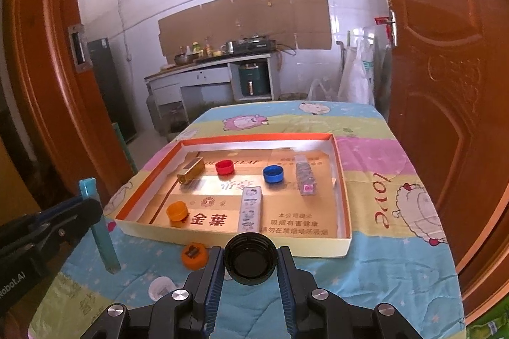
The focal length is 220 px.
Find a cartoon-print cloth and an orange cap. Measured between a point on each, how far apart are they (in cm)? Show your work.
Cartoon-print cloth: pixel (381, 255), depth ≈ 20.3 cm
Orange cap: pixel (177, 211), depth ≈ 29.2 cm
Difference in the image plane ≈ 24.7 cm
Depth difference = 29.2 − 20.3 = 8.9 cm
Distance = √(difference in the image plane² + depth difference²) = √(24.7² + 8.9²) = 26.3 cm
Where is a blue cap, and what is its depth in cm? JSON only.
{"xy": [274, 173], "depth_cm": 32.2}
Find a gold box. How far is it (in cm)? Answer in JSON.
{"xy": [191, 170], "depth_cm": 35.6}
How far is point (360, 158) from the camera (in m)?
0.345
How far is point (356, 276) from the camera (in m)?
0.190
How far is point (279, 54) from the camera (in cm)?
172.2
